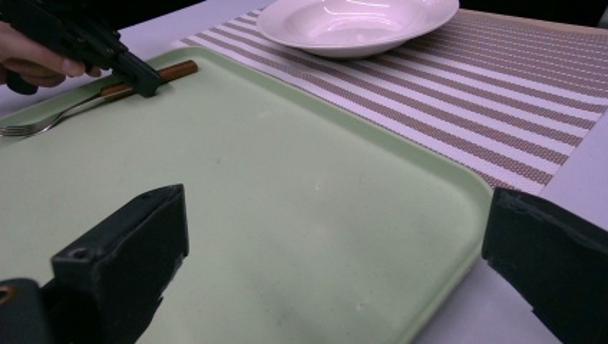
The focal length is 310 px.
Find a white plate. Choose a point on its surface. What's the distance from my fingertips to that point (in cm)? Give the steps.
Where the fingertips would meet: pixel (328, 190), depth ≈ 11.2 cm
White plate: pixel (344, 29), depth ≈ 36.7 cm
Ahead = object depth - fingertip depth = 36.7 - 11.2 = 25.5 cm
Right of the fingertips ≈ 4.0 cm
Down from the fingertips ≈ -17.5 cm
Straight-line distance = √(ahead² + right² + down²) = √(25.5² + 4.0² + (-17.5)²) = 31.2 cm
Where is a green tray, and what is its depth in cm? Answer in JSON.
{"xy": [336, 215], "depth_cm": 17.8}
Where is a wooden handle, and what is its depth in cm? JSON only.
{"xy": [116, 91], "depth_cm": 31.5}
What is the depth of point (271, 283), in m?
0.154
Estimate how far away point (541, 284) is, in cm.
7.0
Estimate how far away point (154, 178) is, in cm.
22.4
